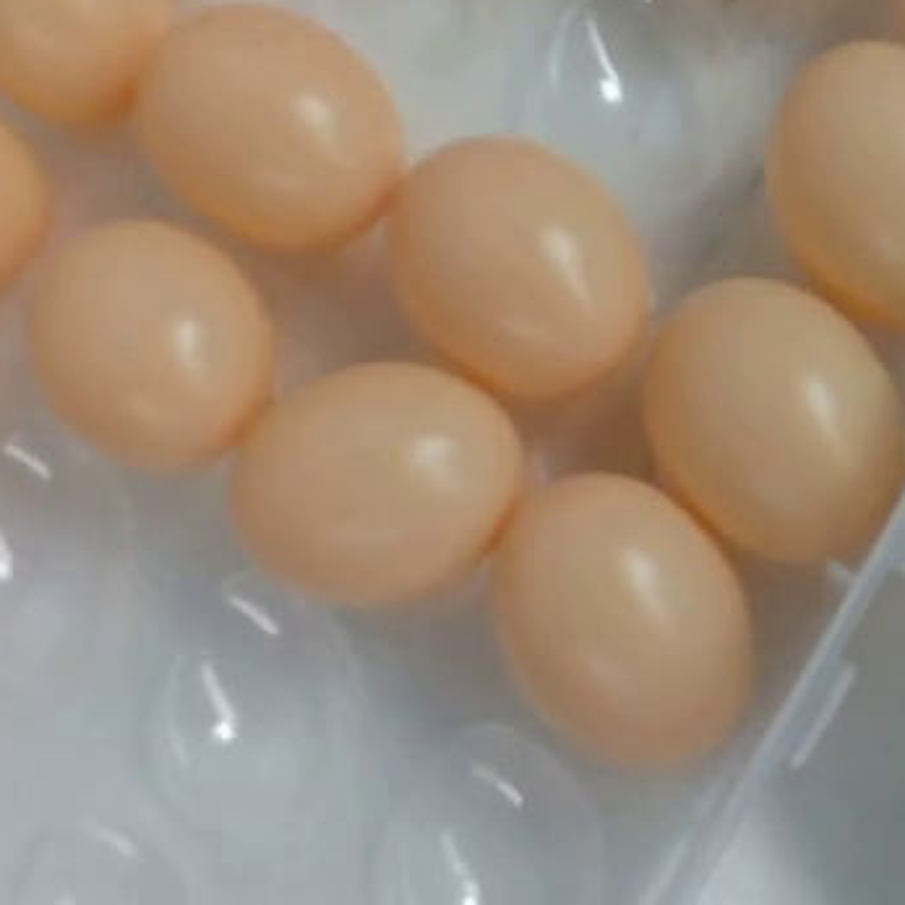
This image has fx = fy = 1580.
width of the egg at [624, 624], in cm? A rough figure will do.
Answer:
~4 centimeters
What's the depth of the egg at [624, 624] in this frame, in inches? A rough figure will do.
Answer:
~10 inches
